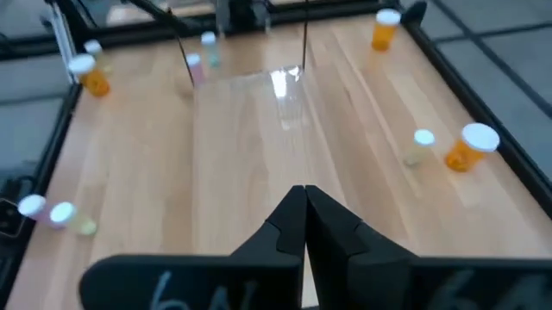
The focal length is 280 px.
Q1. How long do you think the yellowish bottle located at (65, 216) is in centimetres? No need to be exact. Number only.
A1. 6

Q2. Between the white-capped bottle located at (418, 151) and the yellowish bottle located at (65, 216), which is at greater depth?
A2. white-capped bottle

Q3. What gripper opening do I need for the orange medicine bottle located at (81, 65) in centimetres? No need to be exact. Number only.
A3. 4

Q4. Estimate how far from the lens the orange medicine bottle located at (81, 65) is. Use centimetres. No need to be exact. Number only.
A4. 52

